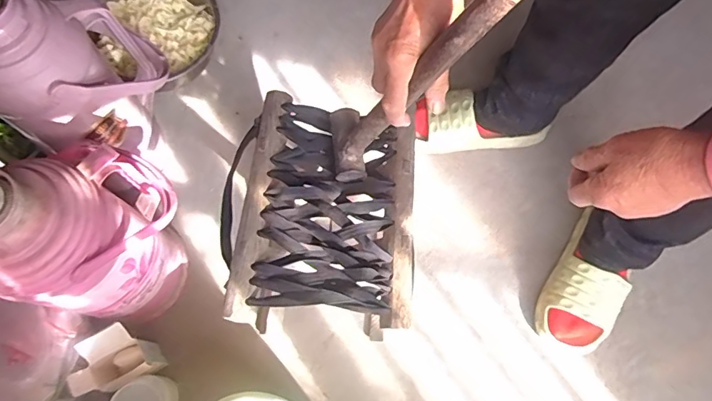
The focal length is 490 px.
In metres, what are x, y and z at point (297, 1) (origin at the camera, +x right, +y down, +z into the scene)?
(-0.119, -0.407, 0.994)

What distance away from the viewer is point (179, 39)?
0.870 meters

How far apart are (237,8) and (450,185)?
552 mm

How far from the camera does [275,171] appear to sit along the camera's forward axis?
56.5cm

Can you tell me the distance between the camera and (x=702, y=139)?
346 mm

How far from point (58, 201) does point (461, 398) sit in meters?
0.607

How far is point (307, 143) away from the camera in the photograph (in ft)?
1.931

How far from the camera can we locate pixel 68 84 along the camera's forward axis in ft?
1.883

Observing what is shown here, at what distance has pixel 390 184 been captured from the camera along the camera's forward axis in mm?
565

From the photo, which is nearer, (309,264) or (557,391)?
(309,264)

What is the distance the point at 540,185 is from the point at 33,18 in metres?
0.773

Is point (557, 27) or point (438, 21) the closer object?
point (438, 21)

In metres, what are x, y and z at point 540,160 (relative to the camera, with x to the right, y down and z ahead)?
(0.329, -0.072, 0.871)

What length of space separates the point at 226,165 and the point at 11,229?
42.0 centimetres

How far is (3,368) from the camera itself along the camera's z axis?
0.586 metres

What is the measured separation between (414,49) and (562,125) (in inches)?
22.53

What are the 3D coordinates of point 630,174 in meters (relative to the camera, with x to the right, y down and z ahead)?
(0.219, -0.021, 0.390)

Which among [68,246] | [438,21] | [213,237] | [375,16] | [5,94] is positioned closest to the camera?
[438,21]

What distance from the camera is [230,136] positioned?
87.1 cm

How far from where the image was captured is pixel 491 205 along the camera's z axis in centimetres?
84.5

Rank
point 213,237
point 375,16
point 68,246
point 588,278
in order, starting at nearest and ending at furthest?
1. point 68,246
2. point 588,278
3. point 213,237
4. point 375,16

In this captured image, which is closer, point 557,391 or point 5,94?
point 5,94

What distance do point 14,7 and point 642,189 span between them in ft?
2.099
